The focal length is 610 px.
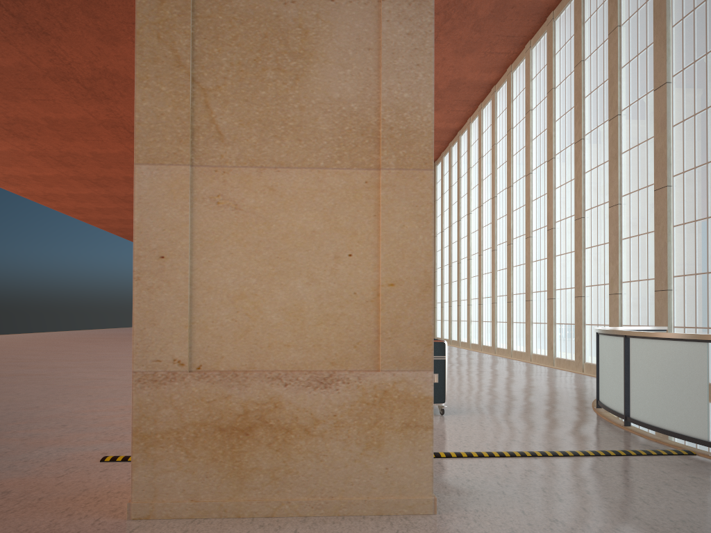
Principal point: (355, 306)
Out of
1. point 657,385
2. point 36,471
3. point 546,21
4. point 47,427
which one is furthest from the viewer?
point 546,21

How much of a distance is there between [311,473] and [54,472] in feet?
12.4

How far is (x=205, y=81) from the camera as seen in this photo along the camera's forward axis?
20.4 ft

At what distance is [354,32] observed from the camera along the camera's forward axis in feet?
20.8

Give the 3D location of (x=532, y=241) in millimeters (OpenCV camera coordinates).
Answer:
(9737, -3564, 33723)

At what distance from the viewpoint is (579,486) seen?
23.9 ft

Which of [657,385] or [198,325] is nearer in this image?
[198,325]

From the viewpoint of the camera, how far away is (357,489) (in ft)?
20.4

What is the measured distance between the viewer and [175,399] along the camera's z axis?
6117mm

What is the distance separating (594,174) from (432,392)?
76.0 ft

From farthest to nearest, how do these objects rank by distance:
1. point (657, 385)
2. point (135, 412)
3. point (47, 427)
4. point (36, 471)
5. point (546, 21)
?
point (546, 21) → point (47, 427) → point (657, 385) → point (36, 471) → point (135, 412)

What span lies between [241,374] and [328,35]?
11.7ft

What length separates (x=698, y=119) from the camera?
19193mm

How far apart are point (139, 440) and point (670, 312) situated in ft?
63.3

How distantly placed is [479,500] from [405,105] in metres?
4.29

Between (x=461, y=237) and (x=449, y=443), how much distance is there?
137 feet

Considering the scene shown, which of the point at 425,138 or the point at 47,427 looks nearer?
the point at 425,138

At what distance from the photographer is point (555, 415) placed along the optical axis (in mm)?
12599

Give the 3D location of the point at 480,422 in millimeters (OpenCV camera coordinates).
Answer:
(2394, 2208, 11737)

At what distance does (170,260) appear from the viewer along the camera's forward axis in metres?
6.14

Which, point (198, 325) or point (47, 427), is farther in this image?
point (47, 427)

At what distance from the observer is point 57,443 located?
9.68m

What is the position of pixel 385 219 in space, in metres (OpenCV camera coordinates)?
(0.31, -0.89, 6.28)
